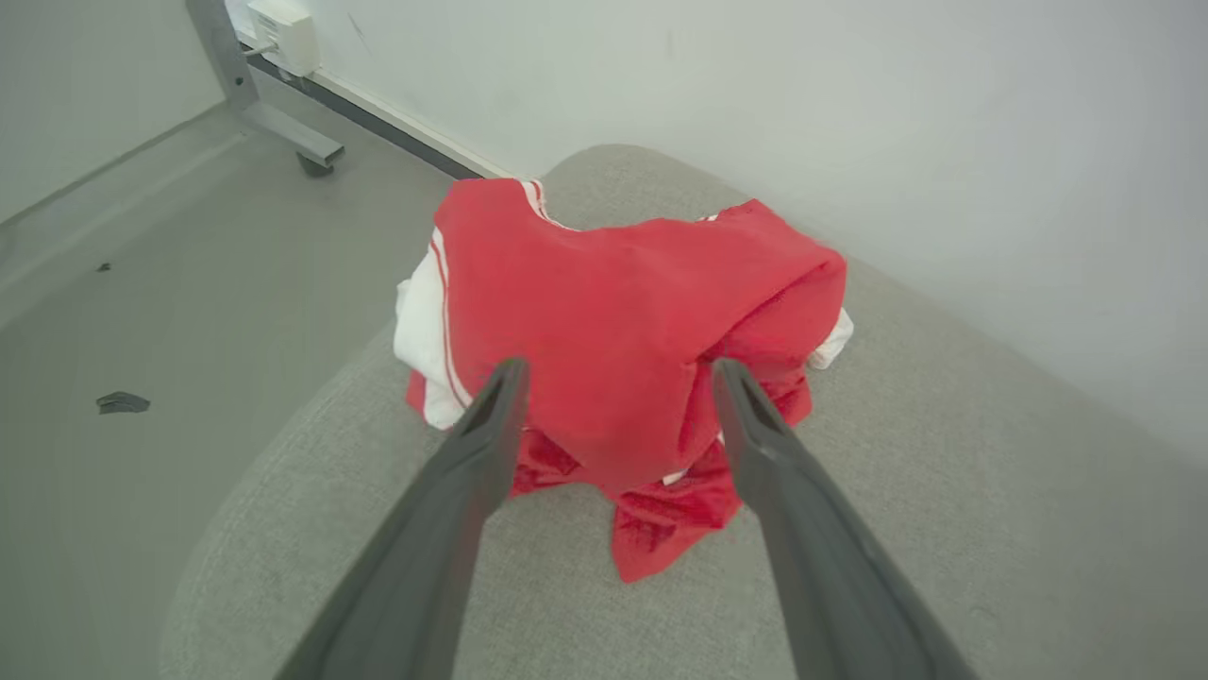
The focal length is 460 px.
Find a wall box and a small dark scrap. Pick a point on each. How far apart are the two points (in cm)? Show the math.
Wall box: pixel (284, 34), depth ≈ 69.9 cm
Small dark scrap: pixel (124, 403), depth ≈ 51.0 cm
Offset across the image ≈ 54.5 cm
Depth offset = 69.9 − 51.0 = 18.9 cm
Total distance = √(offset across the image² + depth offset²) = √(54.5² + 18.9²) = 57.7 cm
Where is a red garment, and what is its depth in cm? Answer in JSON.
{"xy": [613, 330], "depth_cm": 17.8}
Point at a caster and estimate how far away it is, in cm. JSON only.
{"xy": [315, 166], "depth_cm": 73.6}
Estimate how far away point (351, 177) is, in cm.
77.6
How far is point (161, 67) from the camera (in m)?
0.555
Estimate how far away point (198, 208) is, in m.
0.675
